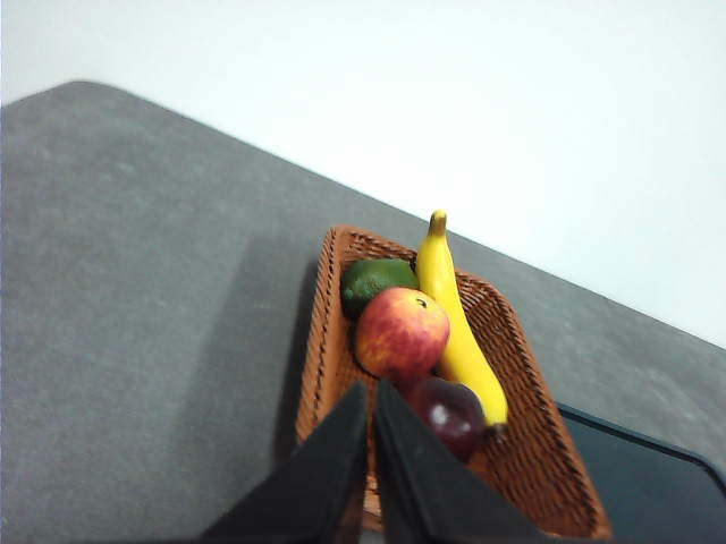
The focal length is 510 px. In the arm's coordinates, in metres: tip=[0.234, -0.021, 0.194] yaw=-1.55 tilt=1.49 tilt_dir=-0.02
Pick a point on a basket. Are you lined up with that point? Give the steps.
Basket: at (329, 340)
Where the gripper would land if it went straight down: below the image
Offset right in the image ≈ 0.017 m
Offset up in the image ≈ 0.180 m
Image right, in the arm's axes = (cos(yaw), sin(yaw)) = (cos(-1.55), sin(-1.55)) = (0.021, -1.000)
Image up, in the arm's axes = (-sin(yaw), cos(yaw)) = (1.000, 0.021)
Move = offset right * image right + offset up * image up = 0.017 * (0.021, -1.000) + 0.180 * (1.000, 0.021) = (0.180, -0.013) m
Target = tip + move = (0.234, -0.021) + (0.180, -0.013) = (0.414, -0.034) m
Distance to move = sqrt(0.180^2 + (-0.013)^2) = 0.180 m
Lined up (within 0.02 m)? 0.180 >= 0.02, so no
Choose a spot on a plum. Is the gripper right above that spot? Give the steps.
Plum: at (449, 415)
Where the gripper would land if it went straight down: below the image
Offset right in the image ≈ 0.096 m
Offset up in the image ≈ 0.145 m
Image right, in the arm's axes = (cos(yaw), sin(yaw)) = (cos(-1.55), sin(-1.55)) = (0.021, -1.000)
Image up, in the arm's axes = (-sin(yaw), cos(yaw)) = (1.000, 0.021)
Move = offset right * image right + offset up * image up = 0.096 * (0.021, -1.000) + 0.145 * (1.000, 0.021) = (0.147, -0.093) m
Target = tip + move = (0.234, -0.021) + (0.147, -0.093) = (0.381, -0.114) m
Distance to move = sqrt(0.147^2 + (-0.093)^2) = 0.174 m
Lined up (within 0.02 m)? 0.174 >= 0.02, so no
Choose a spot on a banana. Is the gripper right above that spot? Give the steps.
Banana: at (459, 328)
Where the gripper would land if it went straight down: below the image
Offset right in the image ≈ 0.128 m
Offset up in the image ≈ 0.269 m
Image right, in the arm's axes = (cos(yaw), sin(yaw)) = (cos(-1.55), sin(-1.55)) = (0.021, -1.000)
Image up, in the arm's axes = (-sin(yaw), cos(yaw)) = (1.000, 0.021)
Move = offset right * image right + offset up * image up = 0.128 * (0.021, -1.000) + 0.269 * (1.000, 0.021) = (0.272, -0.122) m
Target = tip + move = (0.234, -0.021) + (0.272, -0.122) = (0.506, -0.143) m
Distance to move = sqrt(0.272^2 + (-0.122)^2) = 0.298 m
Lined up (within 0.02 m)? 0.298 >= 0.02, so no
